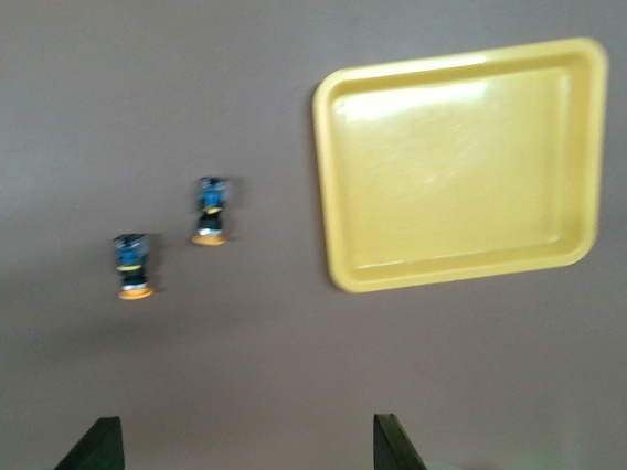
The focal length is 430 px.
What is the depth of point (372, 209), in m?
0.540
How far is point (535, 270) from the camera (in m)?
0.564
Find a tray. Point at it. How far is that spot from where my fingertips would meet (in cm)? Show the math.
Where the fingertips would meet: at (248, 422), depth ~ 16.4 cm
Tray: at (458, 160), depth ~ 52.6 cm
Forward = object depth - fingertip depth = 52.6 - 16.4 = 36.2 cm
Right of the fingertips ~ 23.6 cm
Down from the fingertips ~ -19.1 cm
Distance = sqrt(forward**2 + right**2 + down**2) = sqrt(36.2**2 + 23.6**2 + (-19.1)**2) = 47.2 cm
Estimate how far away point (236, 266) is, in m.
0.556
